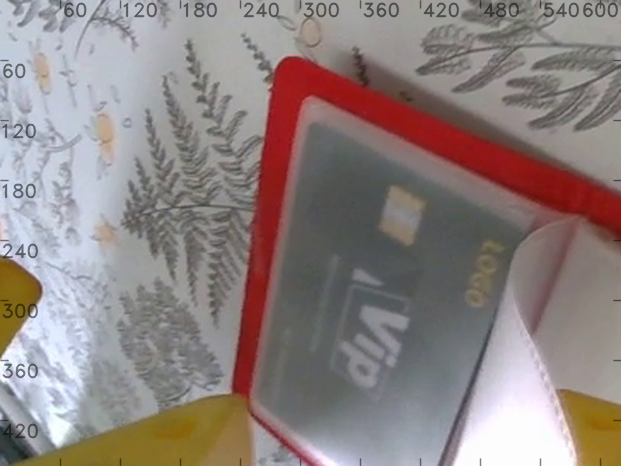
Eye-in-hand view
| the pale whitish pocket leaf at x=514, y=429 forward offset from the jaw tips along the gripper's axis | 1.0 inches |
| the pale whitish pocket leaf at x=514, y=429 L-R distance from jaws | 1.0 inches to the right |
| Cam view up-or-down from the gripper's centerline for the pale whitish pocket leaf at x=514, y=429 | down |
